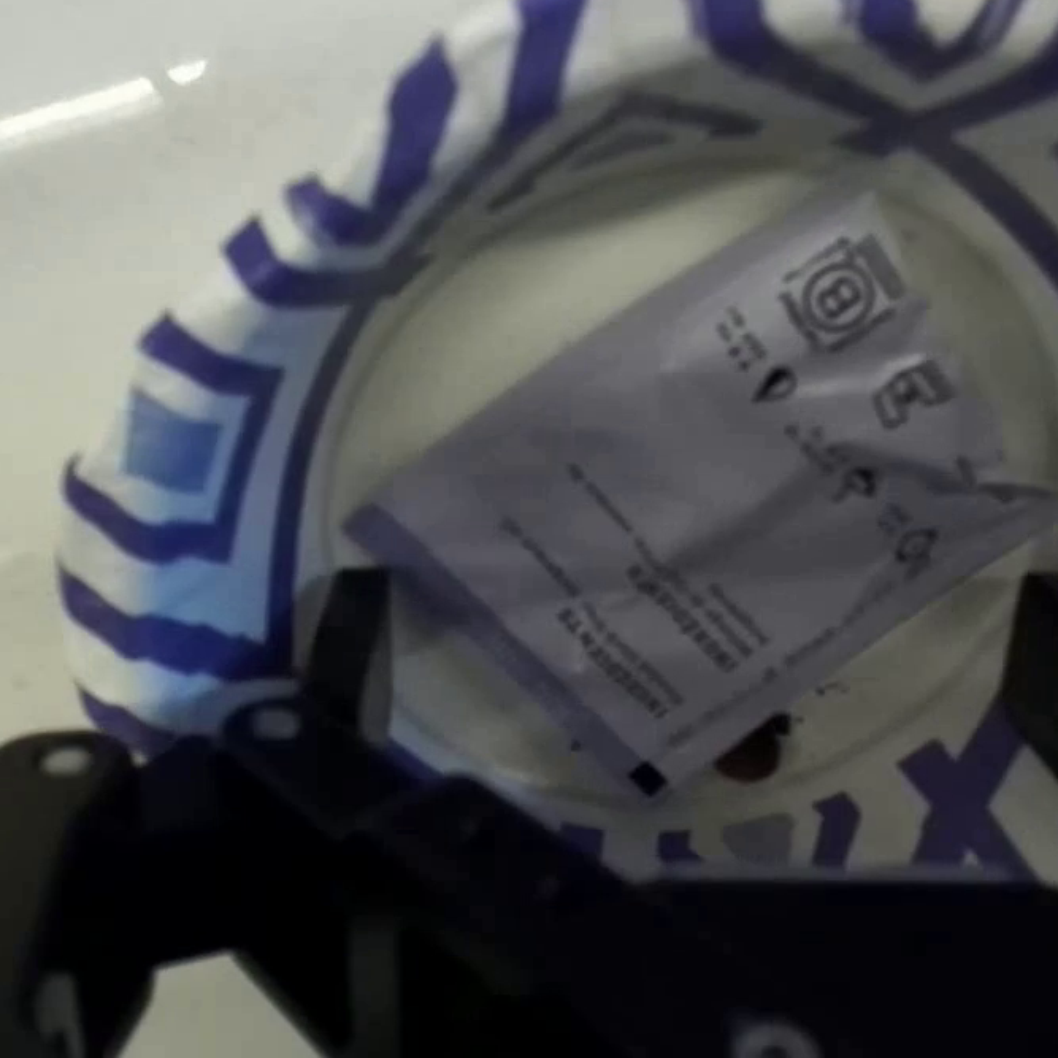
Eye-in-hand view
* **the white sachet depth:** 15cm
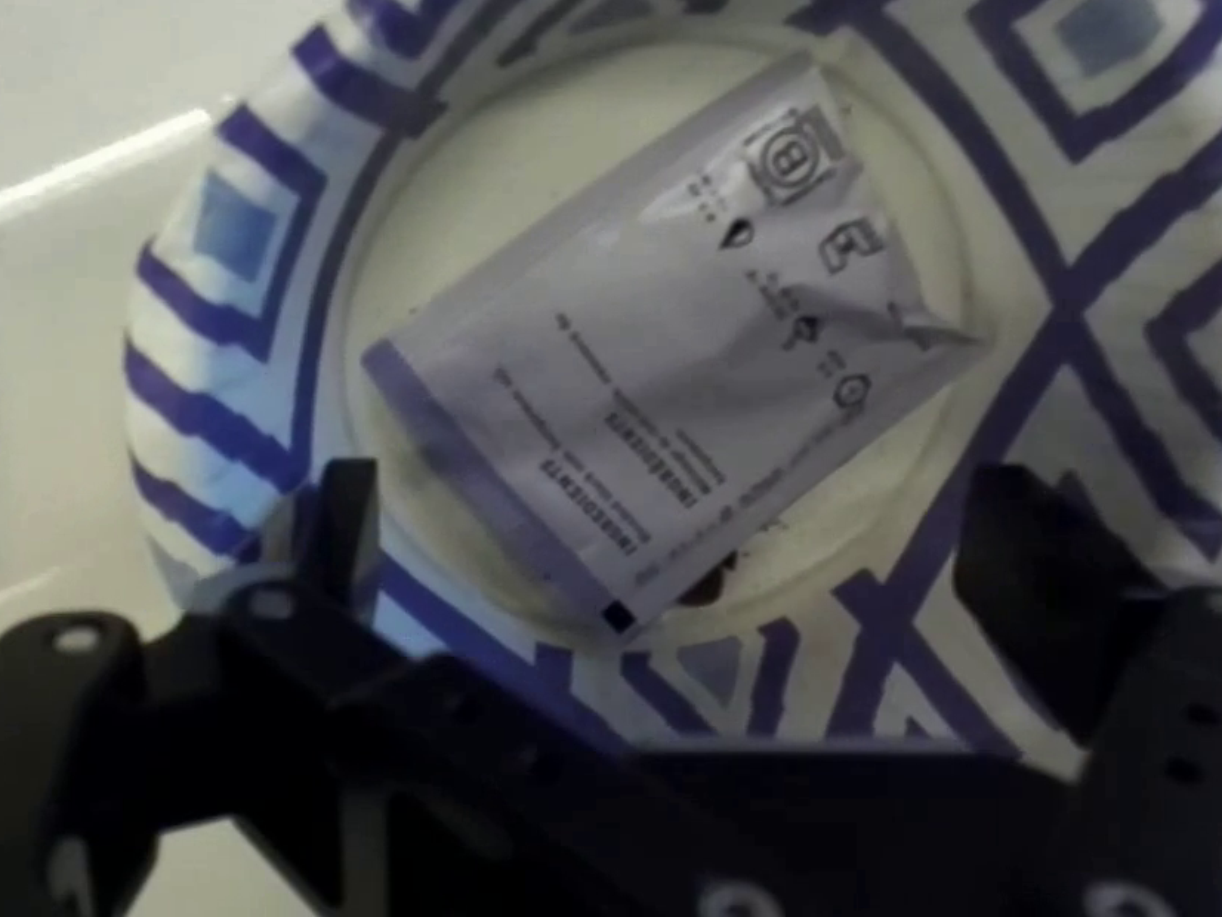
* **the sachet depth:** 16cm
